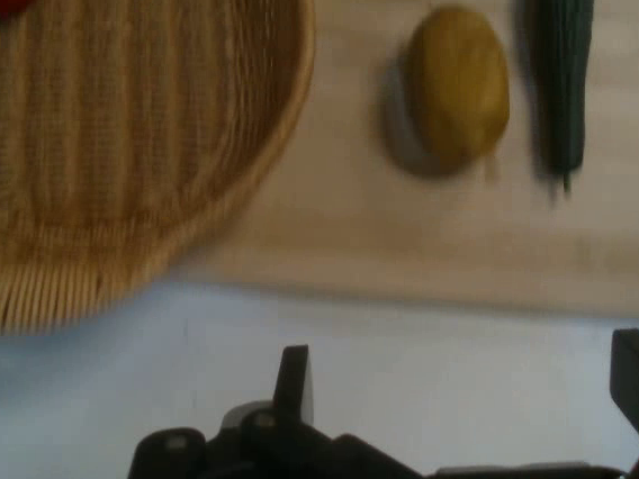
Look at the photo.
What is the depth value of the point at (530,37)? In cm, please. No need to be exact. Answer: Roughly 45 cm from the viewpoint.
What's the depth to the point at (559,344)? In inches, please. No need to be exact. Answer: Maybe 16 in.
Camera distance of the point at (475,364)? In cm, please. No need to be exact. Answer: Approximately 39 cm.
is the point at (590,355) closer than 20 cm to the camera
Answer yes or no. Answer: No.
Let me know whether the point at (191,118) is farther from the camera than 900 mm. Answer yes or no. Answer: No.
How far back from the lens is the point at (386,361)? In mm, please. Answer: 390 mm or so.
